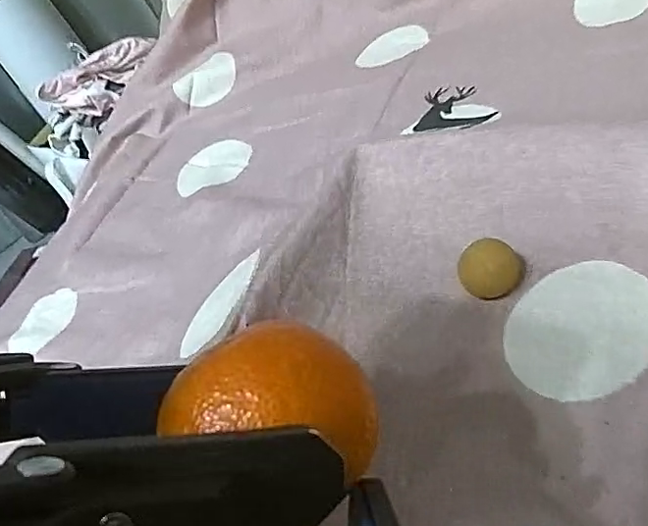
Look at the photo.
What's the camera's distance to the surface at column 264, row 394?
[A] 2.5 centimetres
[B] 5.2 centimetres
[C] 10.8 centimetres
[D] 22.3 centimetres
C
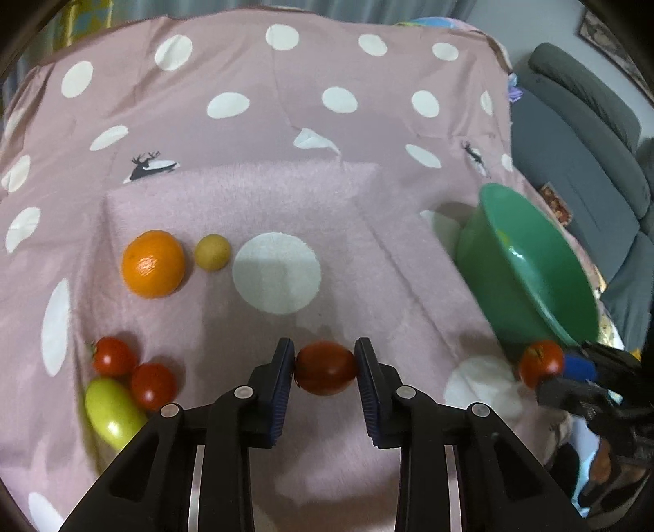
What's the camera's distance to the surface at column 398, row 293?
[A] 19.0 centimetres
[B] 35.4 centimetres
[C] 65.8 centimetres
A
